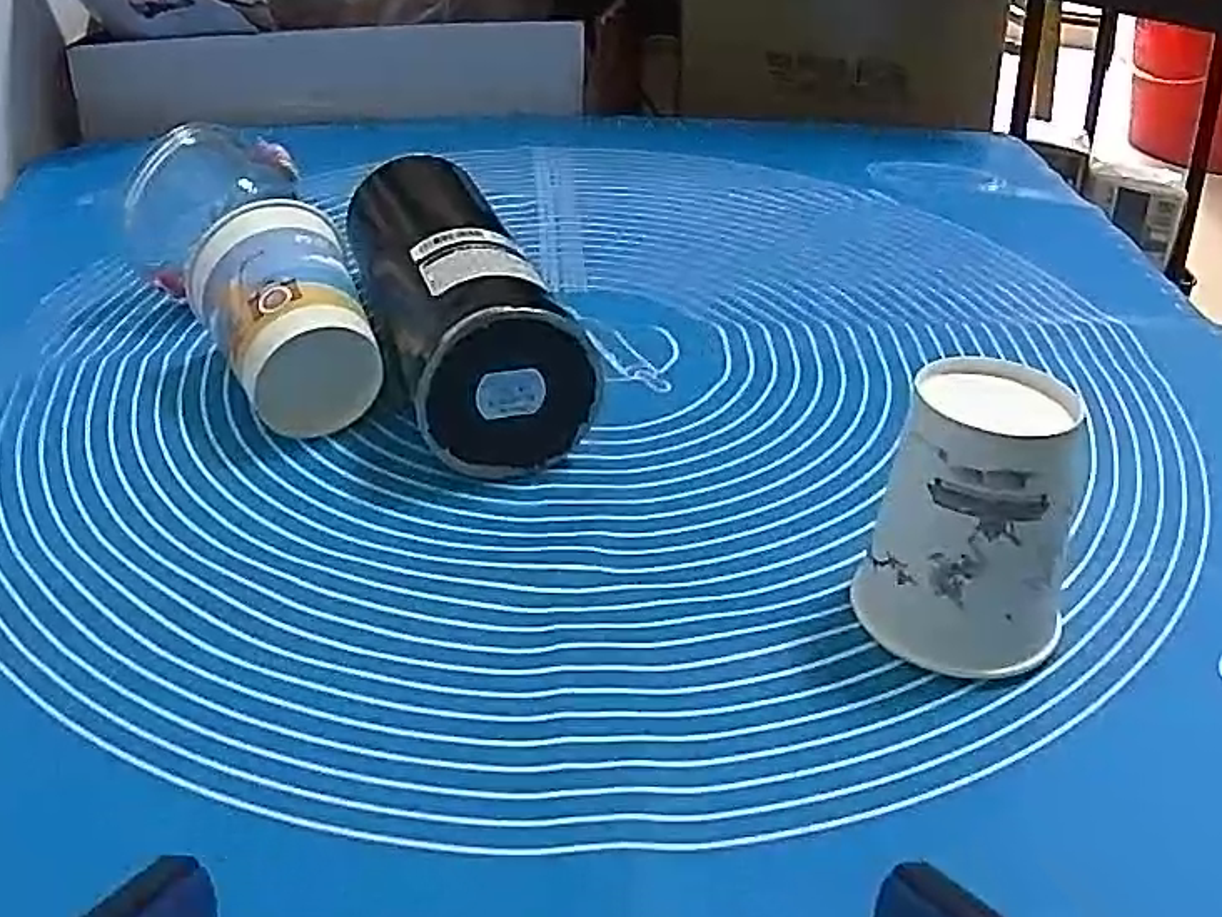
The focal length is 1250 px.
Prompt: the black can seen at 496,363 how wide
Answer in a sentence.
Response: From the image, the width of the black can seen at 496,363 is estimated at 6.0 cm.

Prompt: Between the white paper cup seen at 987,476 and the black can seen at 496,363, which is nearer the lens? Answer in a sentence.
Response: Of the black can seen at 496,363 and the white paper cup seen at 987,476, the lower depth value goes to the white paper cup.

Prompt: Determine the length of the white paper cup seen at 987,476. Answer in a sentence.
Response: Measured along its longest side, the white paper cup seen at 987,476 is about 9.6 cm.

